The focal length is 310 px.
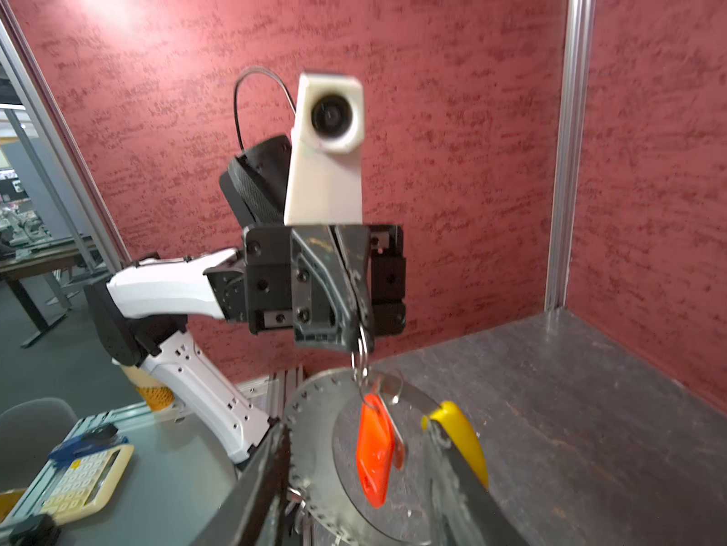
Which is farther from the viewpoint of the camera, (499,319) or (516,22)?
(499,319)

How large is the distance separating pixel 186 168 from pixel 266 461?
65.6 cm

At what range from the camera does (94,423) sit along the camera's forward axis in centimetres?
75.2

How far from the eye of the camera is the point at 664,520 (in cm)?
43.8

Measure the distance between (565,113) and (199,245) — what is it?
85.6 cm

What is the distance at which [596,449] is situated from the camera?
529 mm

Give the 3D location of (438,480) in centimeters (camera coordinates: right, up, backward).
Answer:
(1.8, -4.7, -7.6)

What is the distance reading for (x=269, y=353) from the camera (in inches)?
30.91

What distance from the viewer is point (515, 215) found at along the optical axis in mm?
783

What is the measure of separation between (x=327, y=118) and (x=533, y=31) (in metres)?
0.71

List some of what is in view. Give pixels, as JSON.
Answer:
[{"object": "red key", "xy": [374, 454]}]

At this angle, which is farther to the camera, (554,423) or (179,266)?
(554,423)

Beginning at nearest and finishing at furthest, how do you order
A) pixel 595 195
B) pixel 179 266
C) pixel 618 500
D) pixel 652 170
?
pixel 179 266 → pixel 618 500 → pixel 652 170 → pixel 595 195

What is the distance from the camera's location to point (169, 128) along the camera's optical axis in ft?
1.84

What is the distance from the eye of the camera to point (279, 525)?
9.3cm

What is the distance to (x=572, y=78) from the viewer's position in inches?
26.04

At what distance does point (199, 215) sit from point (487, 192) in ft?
2.15

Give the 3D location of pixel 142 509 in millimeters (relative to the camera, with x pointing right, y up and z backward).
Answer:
(-402, -401, -550)
